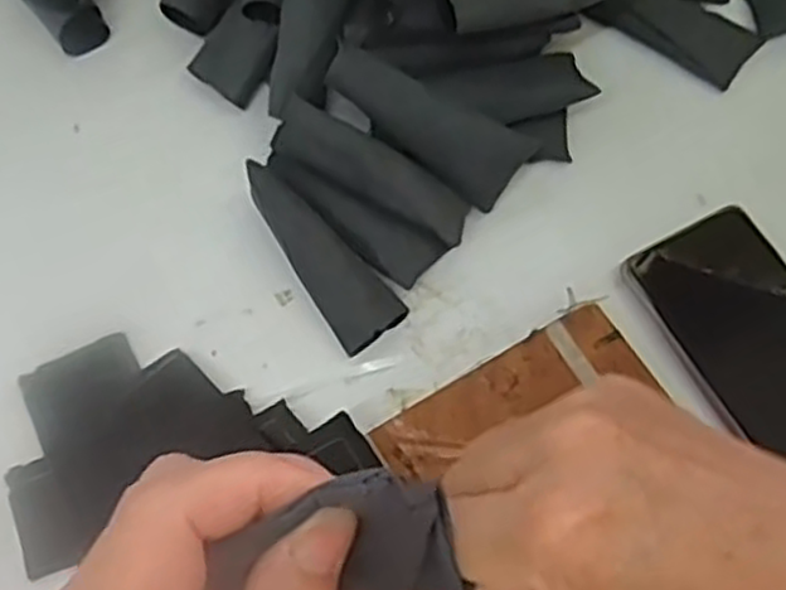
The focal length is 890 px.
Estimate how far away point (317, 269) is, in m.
0.43
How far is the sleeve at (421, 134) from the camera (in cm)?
44.0
